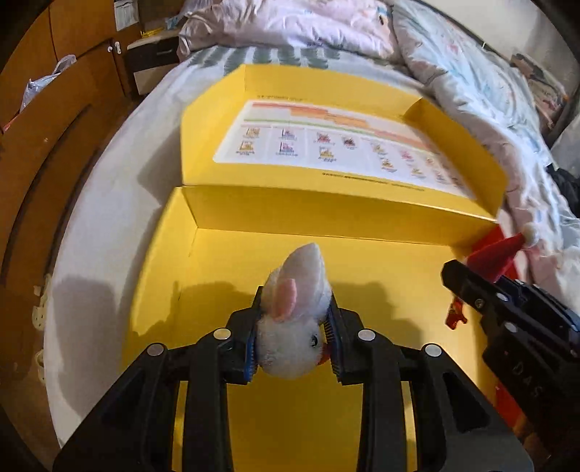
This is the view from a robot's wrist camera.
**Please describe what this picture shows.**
A black robotic gripper holds a small white and pink fuzzy object over an open yellow box on a bed, while another black gripper at the right is near a small red object.

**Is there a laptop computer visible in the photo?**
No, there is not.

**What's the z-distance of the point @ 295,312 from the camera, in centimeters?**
about 7.9cm

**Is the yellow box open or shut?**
The yellow box is open.

